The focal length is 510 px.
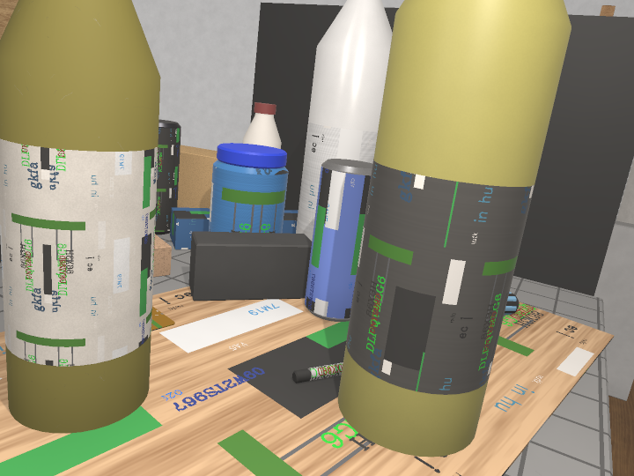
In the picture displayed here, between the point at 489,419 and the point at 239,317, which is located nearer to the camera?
the point at 489,419

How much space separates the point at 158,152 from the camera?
0.58m

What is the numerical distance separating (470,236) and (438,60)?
3.36 inches

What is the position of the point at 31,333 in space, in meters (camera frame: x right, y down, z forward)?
(-0.142, 0.048, 0.253)

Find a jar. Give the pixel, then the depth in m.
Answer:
[248, 189], 0.490 m

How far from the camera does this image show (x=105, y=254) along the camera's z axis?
0.818ft

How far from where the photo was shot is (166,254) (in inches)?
19.27

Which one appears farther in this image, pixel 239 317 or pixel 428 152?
pixel 239 317

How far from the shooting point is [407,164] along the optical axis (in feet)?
0.83

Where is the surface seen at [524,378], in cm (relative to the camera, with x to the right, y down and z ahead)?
(15.6, 10.5, 38.4)

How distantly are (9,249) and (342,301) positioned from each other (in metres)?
0.26

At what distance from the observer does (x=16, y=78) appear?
22.0 centimetres

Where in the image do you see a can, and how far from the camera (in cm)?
(337, 238), 41.4 cm

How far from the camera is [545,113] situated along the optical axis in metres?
0.25

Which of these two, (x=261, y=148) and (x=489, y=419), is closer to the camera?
(x=489, y=419)

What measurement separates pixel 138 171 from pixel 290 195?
2.775 feet

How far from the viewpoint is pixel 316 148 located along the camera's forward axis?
52.8cm

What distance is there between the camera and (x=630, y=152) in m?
0.79

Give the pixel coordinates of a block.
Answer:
(248, 265)

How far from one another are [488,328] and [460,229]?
61 millimetres
